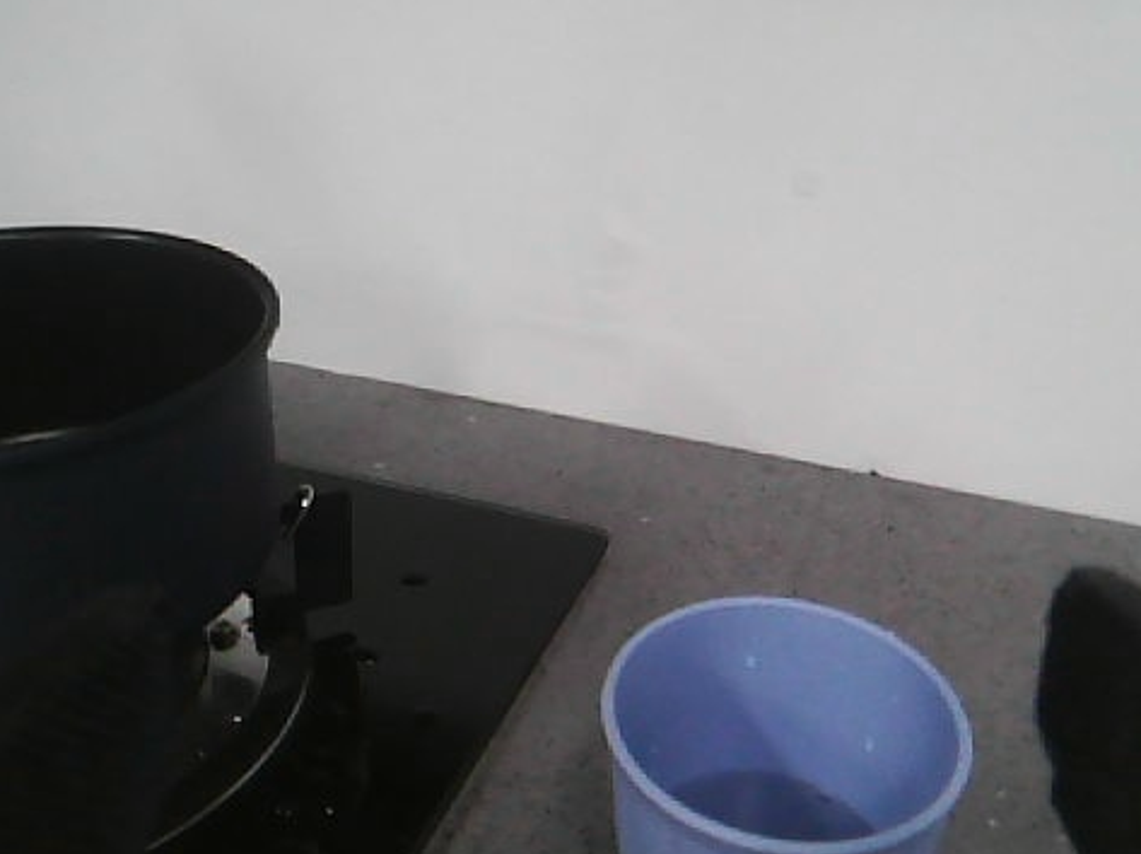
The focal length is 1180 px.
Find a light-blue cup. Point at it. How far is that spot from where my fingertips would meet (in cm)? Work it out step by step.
Where the fingertips would meet: at (624, 662), depth ≈ 11.7 cm
Light-blue cup: at (792, 751), depth ≈ 31.6 cm
Ahead = object depth - fingertip depth = 31.6 - 11.7 = 19.9 cm
Right of the fingertips ≈ 4.6 cm
Down from the fingertips ≈ 7.7 cm
Distance = √(ahead² + right² + down²) = √(19.9² + 4.6² + 7.7²) = 21.8 cm
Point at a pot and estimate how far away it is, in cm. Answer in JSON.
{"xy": [59, 437], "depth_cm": 29.0}
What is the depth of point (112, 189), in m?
0.658
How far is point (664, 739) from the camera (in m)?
0.303
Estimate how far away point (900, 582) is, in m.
0.495
